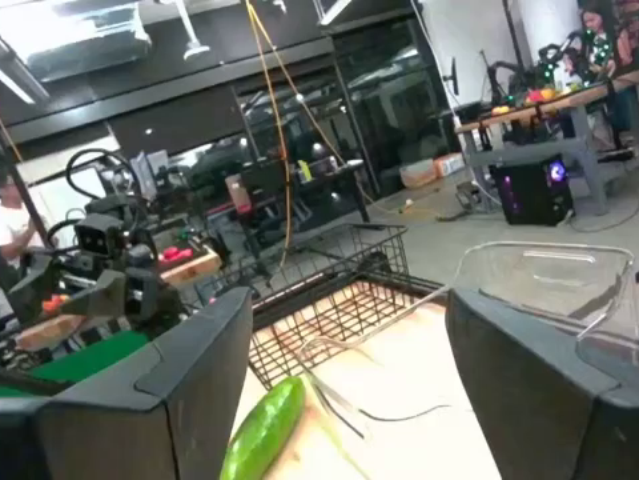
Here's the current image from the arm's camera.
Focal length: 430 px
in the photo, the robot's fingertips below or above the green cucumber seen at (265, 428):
Above.
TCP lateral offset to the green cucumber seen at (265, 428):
6.3 centimetres to the left.
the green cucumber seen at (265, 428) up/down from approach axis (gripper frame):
26.1 centimetres down.
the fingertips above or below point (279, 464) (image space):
Above.
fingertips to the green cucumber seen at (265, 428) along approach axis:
22.9 centimetres.
